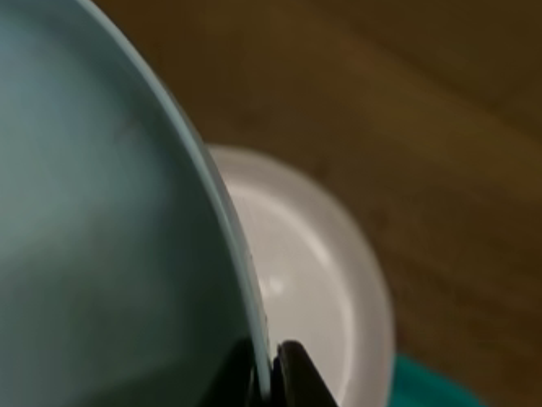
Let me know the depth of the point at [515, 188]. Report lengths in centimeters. 36.7 centimeters
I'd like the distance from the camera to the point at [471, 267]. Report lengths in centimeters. 33.4 centimeters
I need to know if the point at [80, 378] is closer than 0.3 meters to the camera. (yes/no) yes
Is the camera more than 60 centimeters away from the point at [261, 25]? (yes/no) no
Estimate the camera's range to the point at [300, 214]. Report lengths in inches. 10.7 inches
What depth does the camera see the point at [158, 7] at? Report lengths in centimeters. 32.2 centimeters
